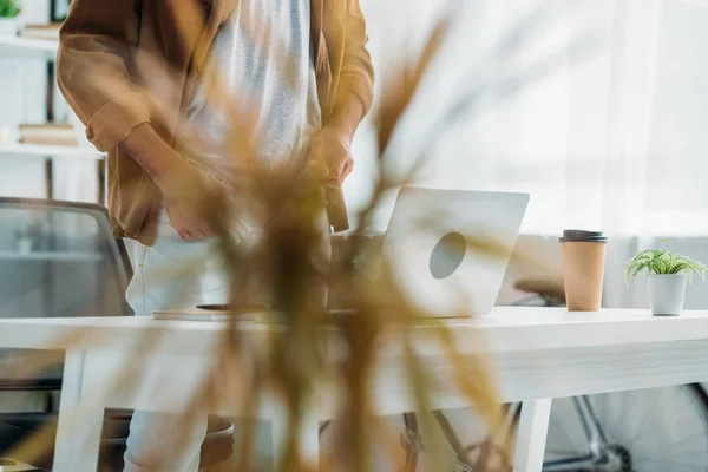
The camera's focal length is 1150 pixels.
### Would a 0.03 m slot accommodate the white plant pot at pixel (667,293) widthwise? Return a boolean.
false

